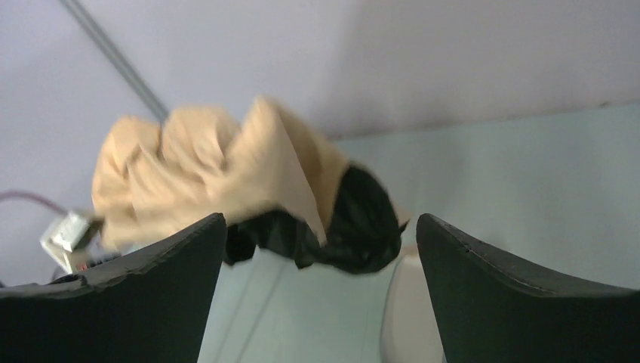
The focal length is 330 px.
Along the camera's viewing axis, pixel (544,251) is 43.7 centimeters out.
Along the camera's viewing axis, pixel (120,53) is 80.5 centimeters out.
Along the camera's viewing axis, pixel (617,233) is 42.1 centimeters out.
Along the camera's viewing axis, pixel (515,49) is 56.4 centimeters out.
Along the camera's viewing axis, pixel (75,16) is 75.2 centimeters out.
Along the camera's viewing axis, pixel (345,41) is 62.8 centimeters out.
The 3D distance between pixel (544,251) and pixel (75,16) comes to 105.3 centimeters.
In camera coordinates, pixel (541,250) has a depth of 44.0 centimeters.
